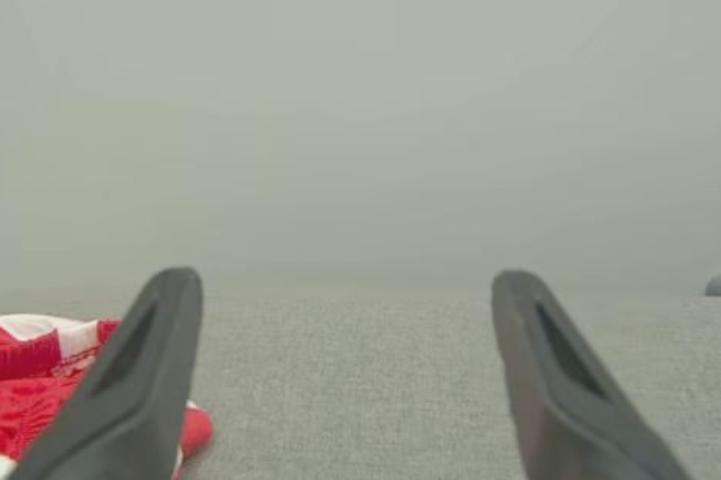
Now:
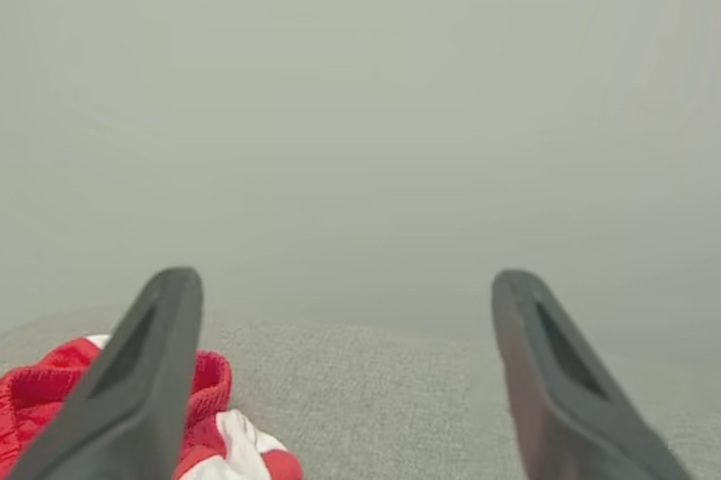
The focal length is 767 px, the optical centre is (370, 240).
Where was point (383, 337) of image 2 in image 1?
[296, 293]
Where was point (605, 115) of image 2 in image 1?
[506, 59]
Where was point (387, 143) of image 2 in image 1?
[296, 104]
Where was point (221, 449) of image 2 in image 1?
hidden
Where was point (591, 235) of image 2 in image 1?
[504, 179]
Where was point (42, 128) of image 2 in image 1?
out of view
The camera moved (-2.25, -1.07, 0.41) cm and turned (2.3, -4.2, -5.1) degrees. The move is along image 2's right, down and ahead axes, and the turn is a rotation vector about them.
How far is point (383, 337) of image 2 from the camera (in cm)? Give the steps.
Same point in image 1: (296, 293)
Lens distortion: small
Without the rotation = (296, 293) rotated by (-2.3, 4.2, 5.1) degrees = (346, 319)
Shift in x = 346 − 383 = -37 px
Pixels from centre = 346 − 370 = -24 px
Depth = (focal length × move right − pixels from centre × move ahead) ÷ shift = (767 × (-2.25) − (-24) × 0.41) ÷ (-37) = (-1725.75 − (-9.84)) ÷ (-37) = -1715.91 ÷ (-37) = 46.4 cm
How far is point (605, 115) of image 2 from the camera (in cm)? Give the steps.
Same point in image 1: (506, 59)
Lens distortion: small
Without the rotation = (506, 59) rotated by (-2.3, 4.2, 5.1) degrees = (578, 104)
Shift in x = 578 − 605 = -27 px
Pixels from centre = 578 − 370 = 208 px
Depth = (focal length × move right − pixels from centre × move ahead) ÷ shift = (767 × (-2.25) − 208 × 0.41) ÷ (-27) = (-1725.75 − 85.28) ÷ (-27) = -1811.03 ÷ (-27) = 67.1 cm
